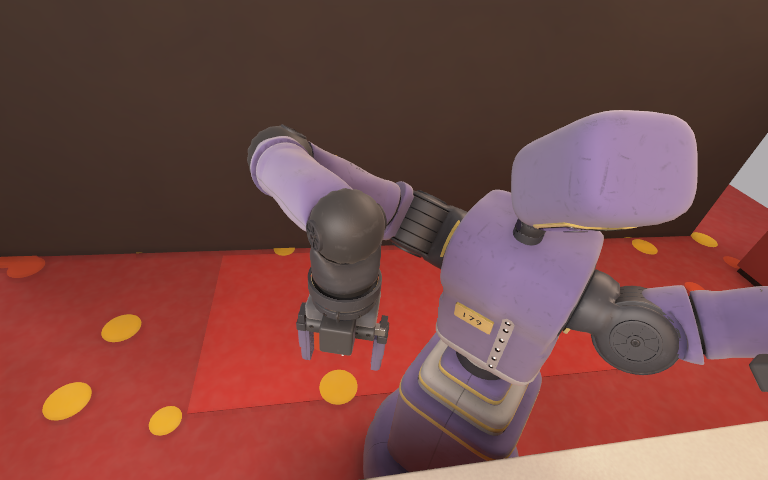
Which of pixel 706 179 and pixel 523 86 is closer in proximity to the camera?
pixel 523 86

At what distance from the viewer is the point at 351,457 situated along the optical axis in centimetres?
118.7

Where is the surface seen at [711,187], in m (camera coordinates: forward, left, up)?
(2.111, -1.778, 0.285)

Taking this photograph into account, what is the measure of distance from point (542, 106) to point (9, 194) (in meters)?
2.161

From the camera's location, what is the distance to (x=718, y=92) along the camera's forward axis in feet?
5.703

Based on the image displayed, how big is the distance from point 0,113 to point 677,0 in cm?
245.6

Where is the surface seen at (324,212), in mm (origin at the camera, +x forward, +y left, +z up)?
(304, 47, 22)

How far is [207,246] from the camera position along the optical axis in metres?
1.815

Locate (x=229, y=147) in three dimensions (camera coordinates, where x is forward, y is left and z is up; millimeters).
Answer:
(1532, 609, 365)

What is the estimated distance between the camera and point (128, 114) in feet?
4.575

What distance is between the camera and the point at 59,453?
111.9 cm

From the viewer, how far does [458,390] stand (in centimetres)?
77.7

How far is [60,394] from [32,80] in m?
1.028

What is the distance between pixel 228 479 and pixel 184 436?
20.1cm

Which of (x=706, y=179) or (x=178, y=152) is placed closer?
(x=178, y=152)

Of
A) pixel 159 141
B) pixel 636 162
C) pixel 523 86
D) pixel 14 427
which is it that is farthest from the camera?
pixel 523 86

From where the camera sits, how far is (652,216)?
1.047 feet

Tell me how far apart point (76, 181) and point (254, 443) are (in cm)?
121.7

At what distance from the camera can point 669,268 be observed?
6.804 ft

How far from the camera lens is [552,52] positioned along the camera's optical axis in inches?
59.16

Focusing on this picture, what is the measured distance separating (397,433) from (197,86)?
51.10 inches

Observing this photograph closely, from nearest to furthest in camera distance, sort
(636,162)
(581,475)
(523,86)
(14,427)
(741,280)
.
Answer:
(636,162) < (581,475) < (14,427) < (523,86) < (741,280)
